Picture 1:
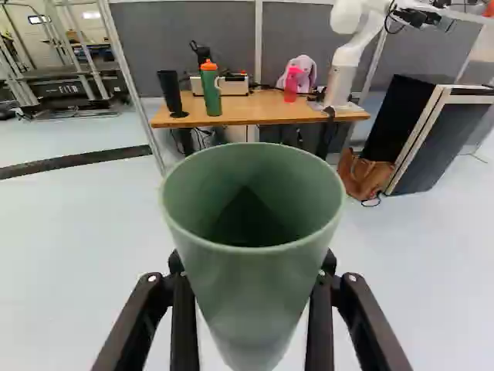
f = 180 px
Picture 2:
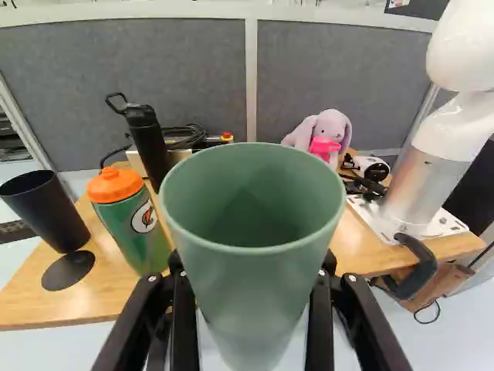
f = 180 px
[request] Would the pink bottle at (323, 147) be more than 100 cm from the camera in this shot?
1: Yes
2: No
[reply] 2
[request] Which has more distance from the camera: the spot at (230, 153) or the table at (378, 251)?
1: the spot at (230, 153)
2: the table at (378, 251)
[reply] 2
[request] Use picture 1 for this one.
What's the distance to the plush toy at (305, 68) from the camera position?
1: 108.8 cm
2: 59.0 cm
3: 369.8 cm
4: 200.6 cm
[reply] 1
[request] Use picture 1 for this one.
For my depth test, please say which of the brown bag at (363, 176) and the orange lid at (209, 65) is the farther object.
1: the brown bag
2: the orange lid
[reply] 1
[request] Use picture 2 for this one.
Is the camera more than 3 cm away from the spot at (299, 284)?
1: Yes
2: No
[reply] 1
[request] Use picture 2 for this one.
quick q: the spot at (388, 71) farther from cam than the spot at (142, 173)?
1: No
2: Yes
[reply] 2
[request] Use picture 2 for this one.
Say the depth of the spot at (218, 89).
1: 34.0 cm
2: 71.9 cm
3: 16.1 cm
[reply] 2
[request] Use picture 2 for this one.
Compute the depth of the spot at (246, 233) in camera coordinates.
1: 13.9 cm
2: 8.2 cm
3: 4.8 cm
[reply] 1
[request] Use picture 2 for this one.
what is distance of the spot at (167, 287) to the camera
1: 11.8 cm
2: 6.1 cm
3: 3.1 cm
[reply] 1
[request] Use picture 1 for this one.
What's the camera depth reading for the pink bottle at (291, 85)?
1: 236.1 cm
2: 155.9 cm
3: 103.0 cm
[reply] 3
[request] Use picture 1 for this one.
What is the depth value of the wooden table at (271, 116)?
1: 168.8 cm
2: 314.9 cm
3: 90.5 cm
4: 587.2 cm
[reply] 3
